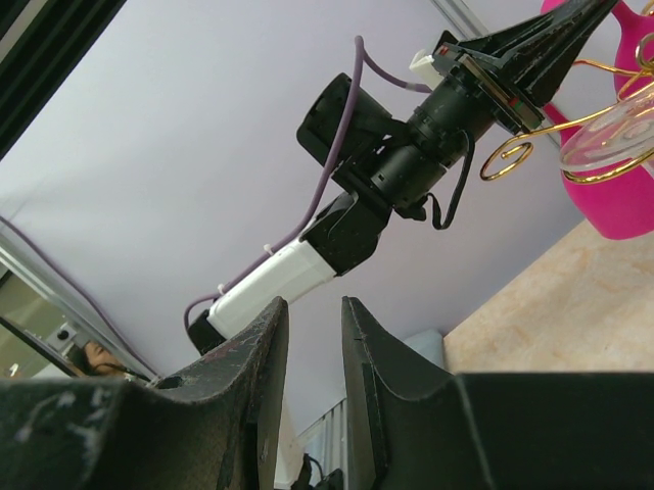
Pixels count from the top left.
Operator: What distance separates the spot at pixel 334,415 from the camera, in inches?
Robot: Estimated at 37.3 in.
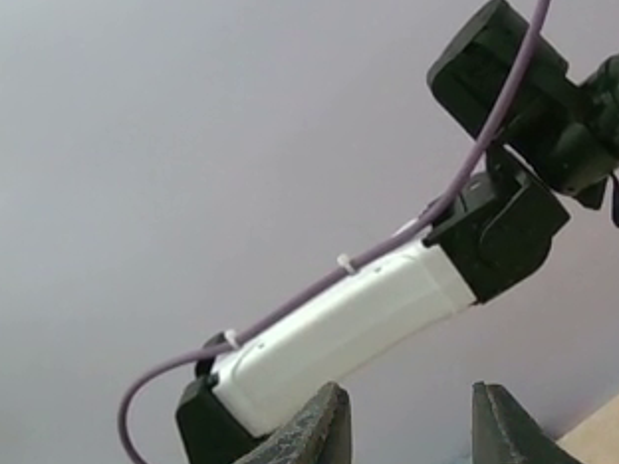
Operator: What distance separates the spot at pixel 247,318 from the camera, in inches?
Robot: Estimated at 34.9 in.
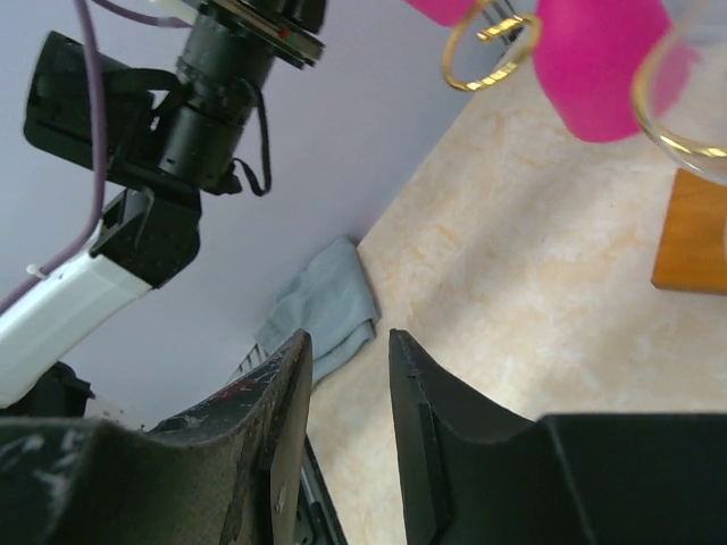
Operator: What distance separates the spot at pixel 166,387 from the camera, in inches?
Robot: Estimated at 35.0 in.
